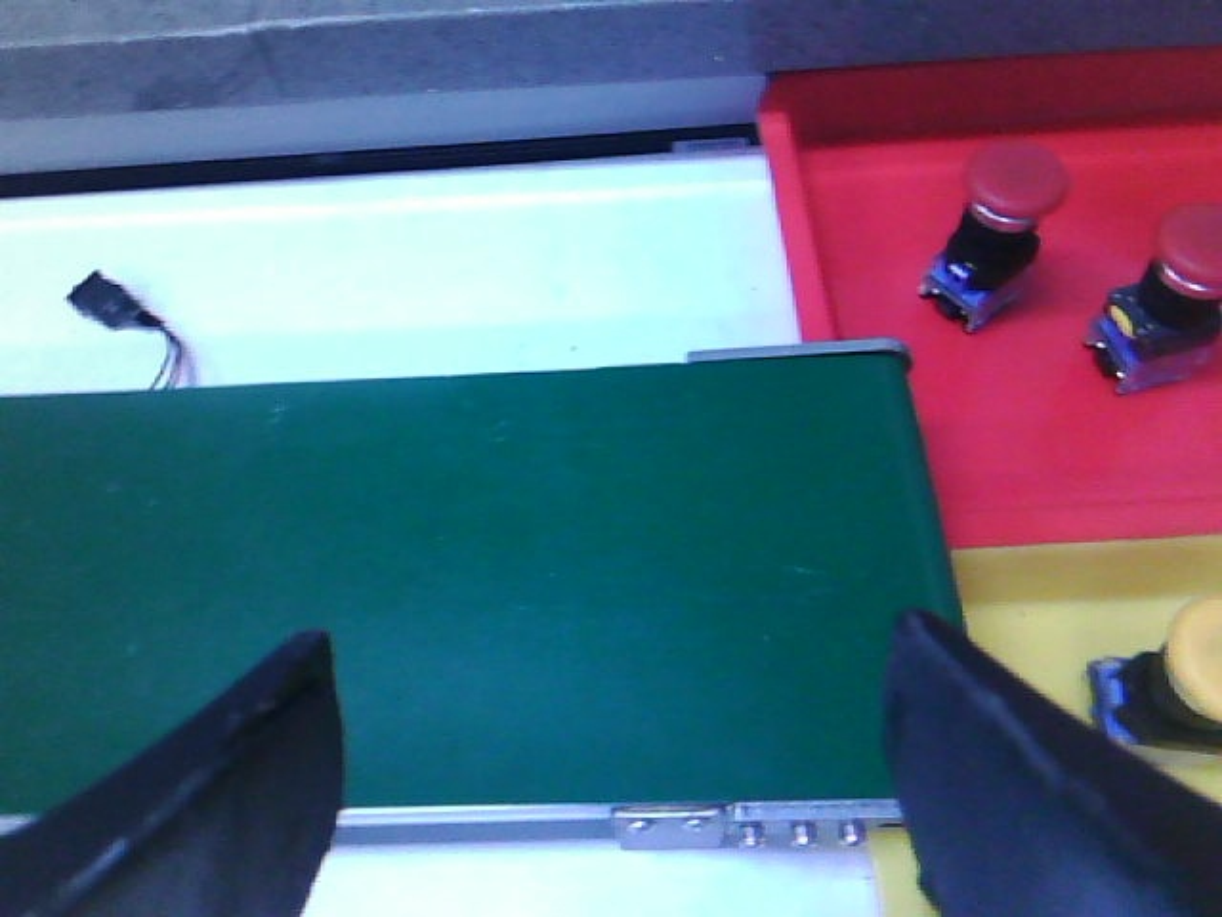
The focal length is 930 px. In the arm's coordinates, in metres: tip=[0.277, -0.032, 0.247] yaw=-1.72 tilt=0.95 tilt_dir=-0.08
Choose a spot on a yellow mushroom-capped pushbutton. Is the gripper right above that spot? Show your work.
Yellow mushroom-capped pushbutton: at (1194, 639)
Spot straight below the gripper: (692, 892)
Offset right in the image ≈ 0.148 m
Offset up in the image ≈ 0.059 m
Image right, in the arm's axes = (cos(yaw), sin(yaw)) = (cos(-1.72), sin(-1.72)) = (-0.149, -0.989)
Image up, in the arm's axes = (-sin(yaw), cos(yaw)) = (0.989, -0.149)
Move = offset right × image right + offset up × image up = 0.148 × (-0.149, -0.989) + 0.059 × (0.989, -0.149) = (0.036, -0.155) m
New position = tip + move = (0.277, -0.032) + (0.036, -0.155) = (0.313, -0.187) m
Distance to move = √(0.036² + (-0.155)²) = 0.159 m
Lined up (within 0.02 m)? 0.159 ≥ 0.02, so no
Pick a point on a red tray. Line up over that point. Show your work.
Red tray: at (1041, 457)
Spot straight below the gripper: (692, 892)
Offset right in the image ≈ 0.149 m
Offset up in the image ≈ 0.160 m
Image right, in the arm's axes = (cos(yaw), sin(yaw)) = (cos(-1.72), sin(-1.72)) = (-0.149, -0.989)
Image up, in the arm's axes = (-sin(yaw), cos(yaw)) = (0.989, -0.149)
Move = offset right × image right + offset up × image up = 0.149 × (-0.149, -0.989) + 0.160 × (0.989, -0.149) = (0.136, -0.171) m
New position = tip + move = (0.277, -0.032) + (0.136, -0.171) = (0.413, -0.203) m
Distance to move = √(0.136² + (-0.171)²) = 0.218 m
Already lined up (within 0.02 m)? 0.218 ≥ 0.02, so no
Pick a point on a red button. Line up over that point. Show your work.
Red button: at (1012, 176)
Spot straight below the gripper: (692, 892)
Offset right in the image ≈ 0.139 m
Offset up in the image ≈ 0.235 m
Image right, in the arm's axes = (cos(yaw), sin(yaw)) = (cos(-1.72), sin(-1.72)) = (-0.149, -0.989)
Image up, in the arm's axes = (-sin(yaw), cos(yaw)) = (0.989, -0.149)
Move = offset right × image right + offset up × image up = 0.139 × (-0.149, -0.989) + 0.235 × (0.989, -0.149) = (0.212, -0.172) m
New position = tip + move = (0.277, -0.032) + (0.212, -0.172) = (0.489, -0.204) m
Distance to move = √(0.212² + (-0.172)²) = 0.273 m
Already lined up (within 0.02 m)? 0.273 ≥ 0.02, so no
